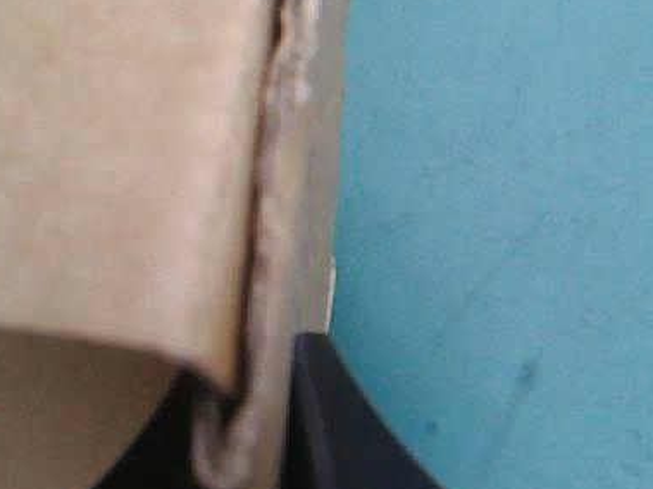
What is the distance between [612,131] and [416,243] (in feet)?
0.273

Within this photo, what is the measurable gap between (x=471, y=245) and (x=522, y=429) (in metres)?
0.066

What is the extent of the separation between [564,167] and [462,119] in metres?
0.041

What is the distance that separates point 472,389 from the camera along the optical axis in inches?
12.37

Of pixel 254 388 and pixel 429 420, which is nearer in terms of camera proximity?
pixel 254 388

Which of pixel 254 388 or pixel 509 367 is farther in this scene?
pixel 509 367

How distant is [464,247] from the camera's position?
0.320 meters

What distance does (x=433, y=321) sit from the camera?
0.317 meters

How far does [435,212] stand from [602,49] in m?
0.089

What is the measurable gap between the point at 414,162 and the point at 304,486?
24.3cm

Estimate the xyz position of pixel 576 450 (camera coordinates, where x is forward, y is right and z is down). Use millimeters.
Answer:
(311, 85, 70)

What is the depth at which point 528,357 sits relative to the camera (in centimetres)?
31.5

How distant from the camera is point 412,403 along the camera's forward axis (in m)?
0.314

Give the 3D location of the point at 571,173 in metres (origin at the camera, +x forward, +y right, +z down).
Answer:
(0.322, 0.089, -0.027)

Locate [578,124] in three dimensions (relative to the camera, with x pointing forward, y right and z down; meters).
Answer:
(0.324, 0.093, -0.045)

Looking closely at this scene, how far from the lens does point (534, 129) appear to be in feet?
1.065

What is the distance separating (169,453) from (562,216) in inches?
10.08

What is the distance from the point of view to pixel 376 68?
1.080ft

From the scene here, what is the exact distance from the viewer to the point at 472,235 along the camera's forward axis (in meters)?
0.321

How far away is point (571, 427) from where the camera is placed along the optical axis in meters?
0.312
